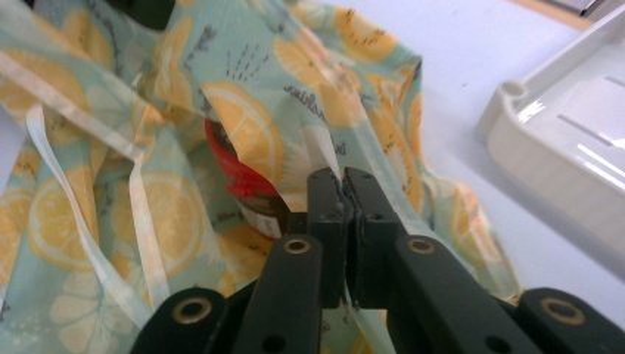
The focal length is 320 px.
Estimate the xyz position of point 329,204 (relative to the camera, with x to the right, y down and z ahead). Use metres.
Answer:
(0.005, 0.007, 0.083)

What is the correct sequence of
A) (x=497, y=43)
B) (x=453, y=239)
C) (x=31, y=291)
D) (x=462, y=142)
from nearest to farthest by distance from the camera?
(x=31, y=291), (x=453, y=239), (x=462, y=142), (x=497, y=43)

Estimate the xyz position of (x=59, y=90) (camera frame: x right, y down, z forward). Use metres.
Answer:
(-0.127, -0.043, 0.160)

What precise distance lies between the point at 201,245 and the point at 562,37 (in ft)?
1.10

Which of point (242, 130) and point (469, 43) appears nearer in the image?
point (242, 130)

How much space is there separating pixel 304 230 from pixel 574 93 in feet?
0.85

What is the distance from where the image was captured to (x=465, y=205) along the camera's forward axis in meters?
0.17

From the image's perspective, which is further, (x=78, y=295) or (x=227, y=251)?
(x=227, y=251)

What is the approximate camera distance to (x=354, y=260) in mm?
78

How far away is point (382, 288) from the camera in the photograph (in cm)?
7.6

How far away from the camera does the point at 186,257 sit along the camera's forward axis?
12.4 cm

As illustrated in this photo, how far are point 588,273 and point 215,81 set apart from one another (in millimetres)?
208

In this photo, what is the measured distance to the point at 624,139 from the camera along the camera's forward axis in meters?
0.21

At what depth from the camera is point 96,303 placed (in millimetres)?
138

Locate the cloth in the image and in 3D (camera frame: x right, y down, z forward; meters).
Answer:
(243, 117), at (-0.026, -0.022, 0.121)

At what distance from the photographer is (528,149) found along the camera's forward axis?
0.577ft

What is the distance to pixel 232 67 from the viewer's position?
129mm

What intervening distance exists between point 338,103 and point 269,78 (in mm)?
32
